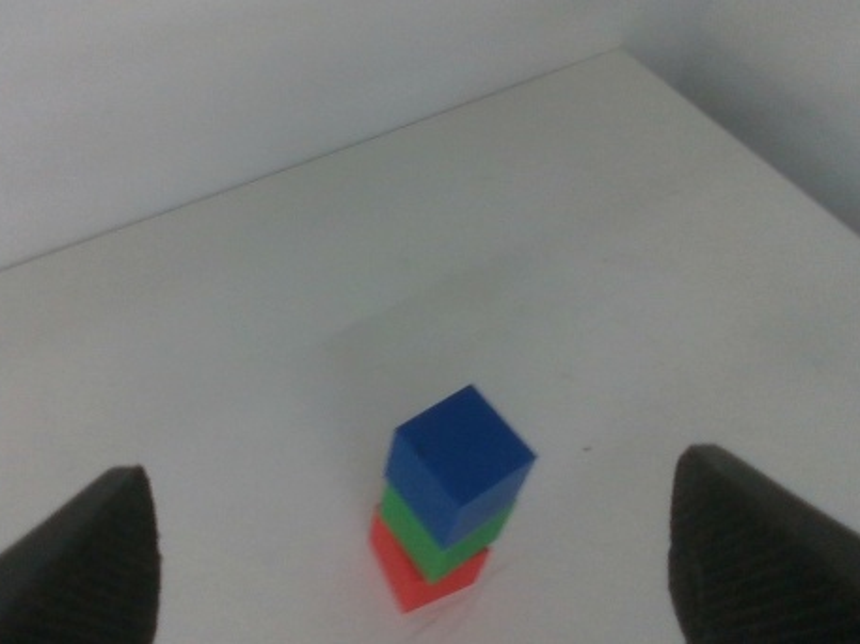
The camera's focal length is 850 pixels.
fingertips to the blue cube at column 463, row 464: 29 cm
